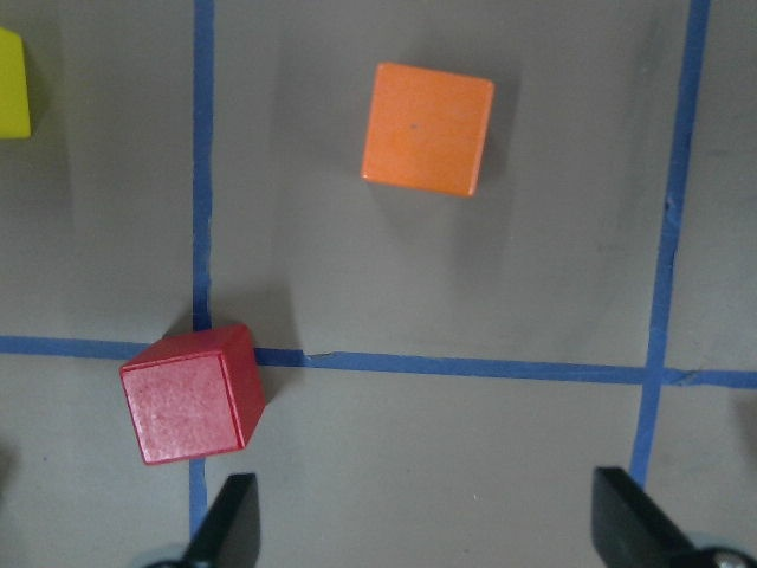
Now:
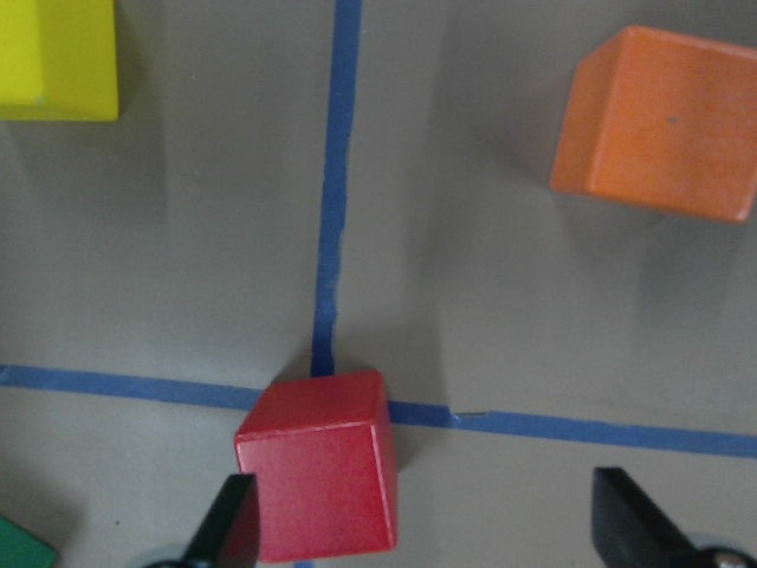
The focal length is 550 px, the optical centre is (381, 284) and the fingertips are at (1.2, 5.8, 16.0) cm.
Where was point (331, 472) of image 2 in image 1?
[193, 391]
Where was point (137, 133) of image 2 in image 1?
[45, 147]
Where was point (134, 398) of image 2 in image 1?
[53, 355]
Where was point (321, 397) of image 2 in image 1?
[194, 342]
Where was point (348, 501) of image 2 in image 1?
[207, 413]
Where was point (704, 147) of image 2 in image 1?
[438, 144]
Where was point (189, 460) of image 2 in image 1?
[100, 403]
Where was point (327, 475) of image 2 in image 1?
[190, 393]
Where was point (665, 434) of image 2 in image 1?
[468, 364]
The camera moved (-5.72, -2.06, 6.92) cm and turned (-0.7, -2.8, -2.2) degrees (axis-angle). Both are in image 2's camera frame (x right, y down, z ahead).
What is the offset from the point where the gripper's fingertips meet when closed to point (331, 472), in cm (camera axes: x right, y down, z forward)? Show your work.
Match in image 1: (193, 391)
Lens distortion: small
Without the rotation = (193, 391) rotated by (0.7, 2.8, 2.2) degrees = (219, 376)
Parallax in x = 219 − 331 = -112 px
Pixels from centre = 219 − 381 = -162 px
Depth = (focal length × move right − pixels from centre × move ahead) ÷ parallax = (550 × (-5.72) − (-162) × 6.92) ÷ (-112) = (-3146 − (-1121.04)) ÷ (-112) = -2024.96 ÷ (-112) = 18.1 cm
Right of the camera = (x − centre x) × depth ÷ focal length = (331 − 381) × 18.1 ÷ 550 = -1.6 cm
Down from the camera = (y − centre y) × depth ÷ focal length = (472 − 284) × 18.1 ÷ 550 = 6.2 cm
Offset = (right, down, depth) − fingertips = (-1.6, 6.2, 18.1) − (1.2, 5.8, 16.0) = (-2.8, 0.4, 2.1) cm
Would the fingertips close on that exact spot? no
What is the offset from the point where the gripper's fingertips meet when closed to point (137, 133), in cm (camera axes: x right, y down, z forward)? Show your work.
Match in image 1: (45, 147)
Lens distortion: small
Without the rotation = (45, 147) rotated by (0.7, 2.8, 2.2) degrees = (85, 132)
Parallax in x = 85 − 137 = -52 px
Pixels from centre = 85 − 381 = -296 px
Depth = (focal length × move right − pixels from centre × move ahead) ÷ parallax = (550 × (-5.72) − (-296) × 6.92) ÷ (-52) = (-3146 − (-2048.32)) ÷ (-52) = -1097.68 ÷ (-52) = 21.1 cm
Right of the camera = (x − centre x) × depth ÷ focal length = (137 − 381) × 21.1 ÷ 550 = -9.4 cm
Down from the camera = (y − centre y) × depth ÷ focal length = (133 − 284) × 21.1 ÷ 550 = -5.8 cm
Offset = (right, down, depth) − fingertips = (-9.4, -5.8, 21.1) − (1.2, 5.8, 16.0) = (-10.6, -11.6, 5.1) cm
Would the fingertips close on that exact spot? no
